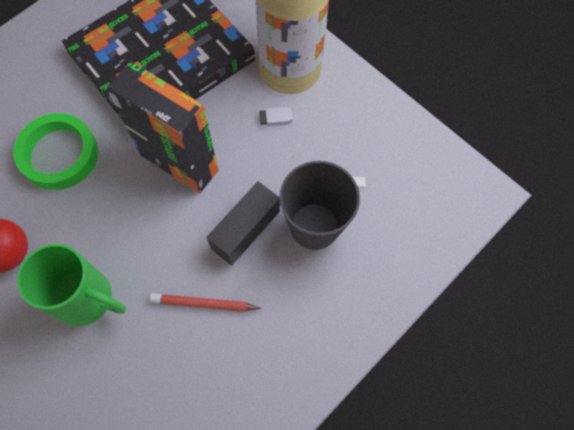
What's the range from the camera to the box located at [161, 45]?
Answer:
About 0.79m
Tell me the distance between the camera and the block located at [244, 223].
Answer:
About 0.69m
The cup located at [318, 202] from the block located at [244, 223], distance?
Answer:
About 0.11m
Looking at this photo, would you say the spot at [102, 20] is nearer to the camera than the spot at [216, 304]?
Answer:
No
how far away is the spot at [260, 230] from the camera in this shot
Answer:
About 0.72m
